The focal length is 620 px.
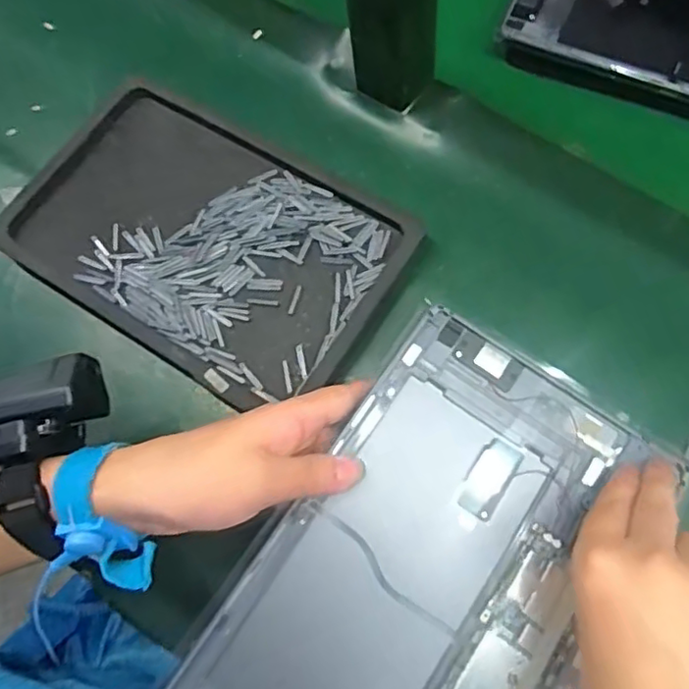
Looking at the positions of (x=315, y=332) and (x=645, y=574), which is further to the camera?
(x=315, y=332)

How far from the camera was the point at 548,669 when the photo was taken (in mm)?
302

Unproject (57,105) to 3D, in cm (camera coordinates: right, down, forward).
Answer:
(-21.5, -18.1, 47.4)

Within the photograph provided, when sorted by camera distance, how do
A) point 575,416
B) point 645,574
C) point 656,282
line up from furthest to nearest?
point 656,282 → point 575,416 → point 645,574

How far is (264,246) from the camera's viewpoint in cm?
39.9

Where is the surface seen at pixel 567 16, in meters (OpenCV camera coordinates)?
(0.165, -0.243, 0.427)

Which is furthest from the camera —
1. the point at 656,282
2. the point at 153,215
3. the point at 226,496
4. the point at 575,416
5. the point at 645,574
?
the point at 153,215

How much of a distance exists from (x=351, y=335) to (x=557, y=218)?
16.1 cm

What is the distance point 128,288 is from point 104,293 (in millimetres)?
16

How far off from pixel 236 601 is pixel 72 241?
0.25 meters

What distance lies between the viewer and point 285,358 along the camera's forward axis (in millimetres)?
378

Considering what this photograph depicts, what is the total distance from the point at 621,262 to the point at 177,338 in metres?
0.29

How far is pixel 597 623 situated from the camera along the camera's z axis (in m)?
0.24

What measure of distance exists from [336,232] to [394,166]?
0.07 meters

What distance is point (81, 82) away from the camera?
48.6cm

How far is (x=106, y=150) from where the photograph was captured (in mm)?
439

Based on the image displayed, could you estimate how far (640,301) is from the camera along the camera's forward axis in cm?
37.7

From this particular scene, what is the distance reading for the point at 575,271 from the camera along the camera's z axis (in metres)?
0.39

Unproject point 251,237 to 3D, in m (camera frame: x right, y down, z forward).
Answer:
(-0.059, -0.070, 0.401)

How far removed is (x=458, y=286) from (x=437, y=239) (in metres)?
0.04

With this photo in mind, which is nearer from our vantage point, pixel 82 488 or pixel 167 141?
pixel 82 488

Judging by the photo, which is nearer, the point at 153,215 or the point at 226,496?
the point at 226,496

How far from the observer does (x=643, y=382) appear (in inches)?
14.22
